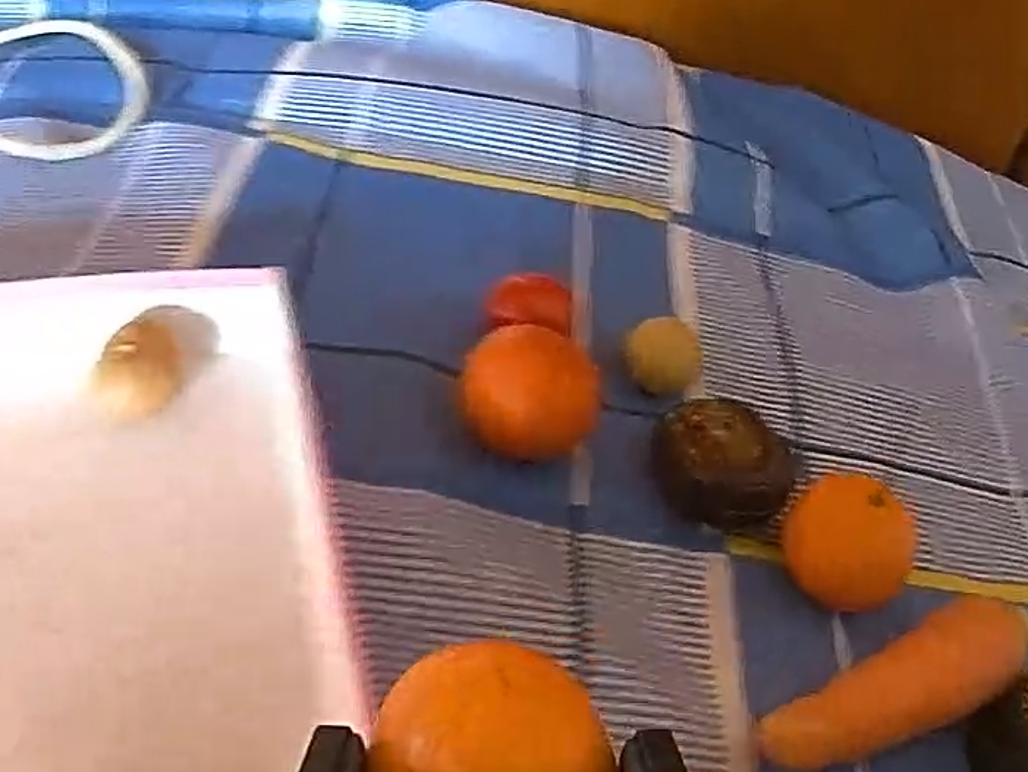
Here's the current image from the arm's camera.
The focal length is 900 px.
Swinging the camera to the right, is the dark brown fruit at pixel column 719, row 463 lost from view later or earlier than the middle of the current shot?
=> later
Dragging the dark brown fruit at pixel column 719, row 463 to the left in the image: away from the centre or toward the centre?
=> toward the centre
